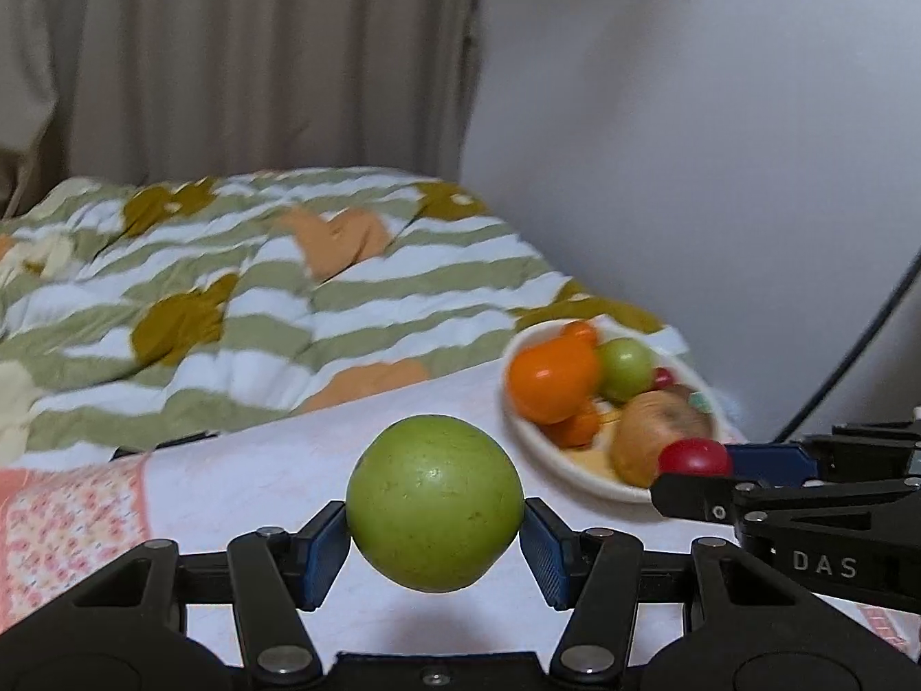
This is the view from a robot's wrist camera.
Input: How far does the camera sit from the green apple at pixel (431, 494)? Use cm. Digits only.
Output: 12.9
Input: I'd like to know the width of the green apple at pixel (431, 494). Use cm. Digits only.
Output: 4.7
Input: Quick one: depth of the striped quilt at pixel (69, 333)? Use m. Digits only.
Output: 0.622
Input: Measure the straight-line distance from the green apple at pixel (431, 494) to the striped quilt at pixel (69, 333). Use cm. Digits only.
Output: 74.9
